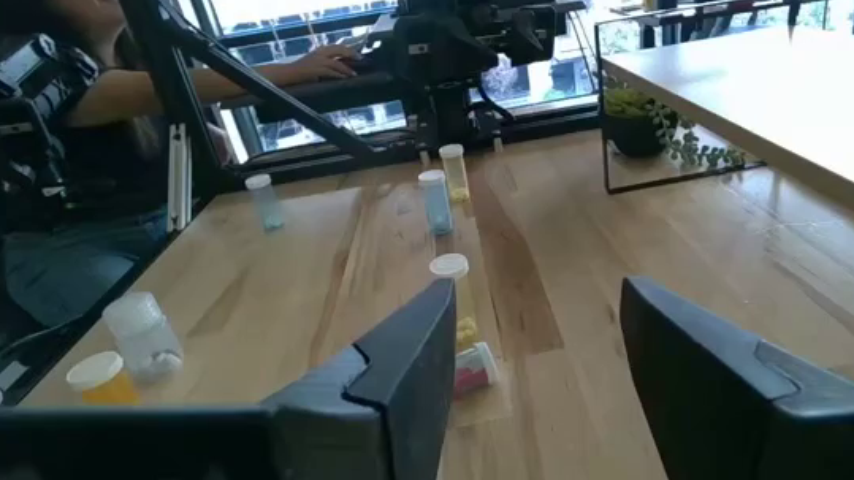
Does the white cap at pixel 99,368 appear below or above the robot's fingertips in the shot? Below
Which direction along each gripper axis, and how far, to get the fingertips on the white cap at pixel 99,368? Left by 25.0 centimeters, down by 14.0 centimeters, forward by 15.4 centimeters
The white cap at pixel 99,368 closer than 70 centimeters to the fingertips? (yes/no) Yes
